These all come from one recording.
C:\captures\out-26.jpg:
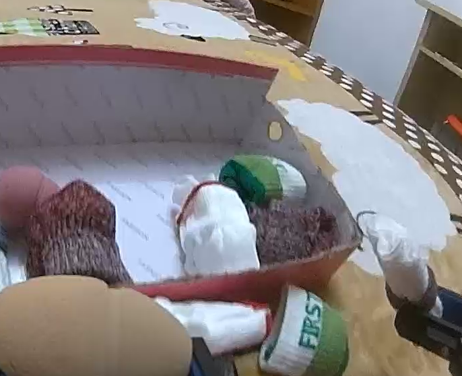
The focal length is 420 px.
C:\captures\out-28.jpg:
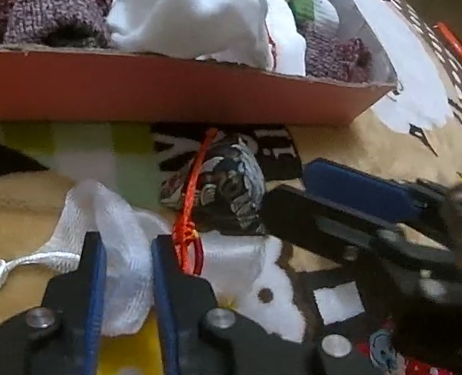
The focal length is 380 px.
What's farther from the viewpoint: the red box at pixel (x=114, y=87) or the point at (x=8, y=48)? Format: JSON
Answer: {"estimate": "red box at pixel (x=114, y=87)"}
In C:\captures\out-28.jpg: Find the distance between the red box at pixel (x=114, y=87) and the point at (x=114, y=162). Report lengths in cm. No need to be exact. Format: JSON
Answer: {"estimate_cm": 4}
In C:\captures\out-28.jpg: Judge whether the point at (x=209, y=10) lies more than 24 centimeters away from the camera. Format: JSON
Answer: {"estimate": false}
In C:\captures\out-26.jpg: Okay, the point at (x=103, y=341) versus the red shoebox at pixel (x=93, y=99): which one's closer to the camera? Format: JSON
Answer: {"estimate": "point at (x=103, y=341)"}
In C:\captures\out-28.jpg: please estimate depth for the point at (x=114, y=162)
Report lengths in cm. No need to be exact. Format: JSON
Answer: {"estimate_cm": 15}
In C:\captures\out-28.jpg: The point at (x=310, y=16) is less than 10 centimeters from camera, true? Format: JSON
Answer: {"estimate": false}
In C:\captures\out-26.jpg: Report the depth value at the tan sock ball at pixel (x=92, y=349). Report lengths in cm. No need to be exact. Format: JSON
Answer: {"estimate_cm": 8}
